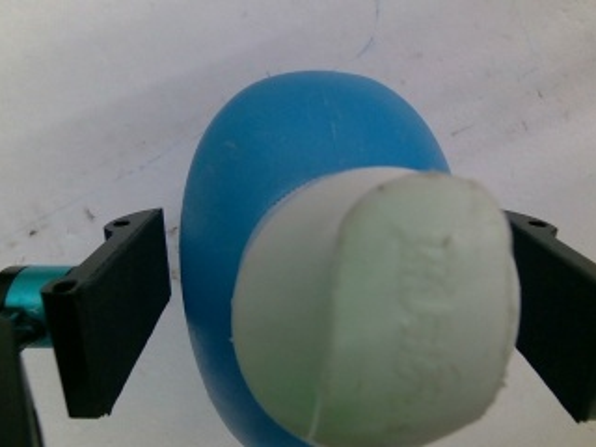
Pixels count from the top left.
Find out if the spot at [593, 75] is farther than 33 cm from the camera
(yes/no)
no
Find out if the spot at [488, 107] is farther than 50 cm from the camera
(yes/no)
no
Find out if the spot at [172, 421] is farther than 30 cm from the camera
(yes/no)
no
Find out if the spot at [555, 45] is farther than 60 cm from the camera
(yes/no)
no
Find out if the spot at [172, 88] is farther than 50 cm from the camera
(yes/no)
no
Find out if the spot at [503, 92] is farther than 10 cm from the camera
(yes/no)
yes
